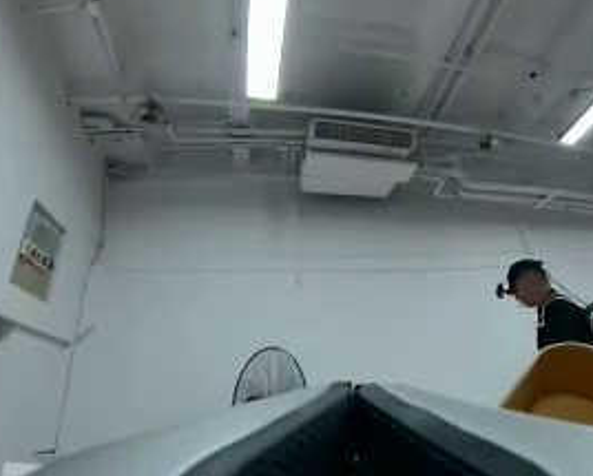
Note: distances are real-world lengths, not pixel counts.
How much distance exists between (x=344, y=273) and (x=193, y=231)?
1.373 metres

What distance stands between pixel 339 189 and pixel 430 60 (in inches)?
52.96

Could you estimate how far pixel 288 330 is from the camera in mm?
2664

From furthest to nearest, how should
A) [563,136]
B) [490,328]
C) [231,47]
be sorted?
[490,328] → [563,136] → [231,47]

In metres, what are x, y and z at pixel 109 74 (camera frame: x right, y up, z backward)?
(-1.353, 1.127, -2.111)

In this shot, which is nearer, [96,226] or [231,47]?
[231,47]

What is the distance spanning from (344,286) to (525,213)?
248.9 cm

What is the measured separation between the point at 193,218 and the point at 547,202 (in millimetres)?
3610

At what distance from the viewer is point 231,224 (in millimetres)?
3001

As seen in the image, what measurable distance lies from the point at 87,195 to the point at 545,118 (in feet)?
14.945

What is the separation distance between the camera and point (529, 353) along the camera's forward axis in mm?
2709

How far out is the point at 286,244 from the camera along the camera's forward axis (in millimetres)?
2970

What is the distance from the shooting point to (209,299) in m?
2.707

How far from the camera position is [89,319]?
2.515 metres

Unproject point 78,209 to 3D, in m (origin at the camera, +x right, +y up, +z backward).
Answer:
(-1.736, 0.211, -2.478)

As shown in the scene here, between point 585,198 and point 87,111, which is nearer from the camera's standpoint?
point 87,111

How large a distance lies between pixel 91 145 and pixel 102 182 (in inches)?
15.21

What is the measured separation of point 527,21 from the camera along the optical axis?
1.961 meters

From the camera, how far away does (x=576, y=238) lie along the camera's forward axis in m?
3.334

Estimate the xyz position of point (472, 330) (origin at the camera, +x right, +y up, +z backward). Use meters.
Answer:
(1.610, -0.891, -2.773)

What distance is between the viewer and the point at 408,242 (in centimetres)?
309.4

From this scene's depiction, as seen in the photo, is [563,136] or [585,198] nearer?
[563,136]

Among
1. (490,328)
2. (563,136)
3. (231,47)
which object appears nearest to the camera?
(231,47)
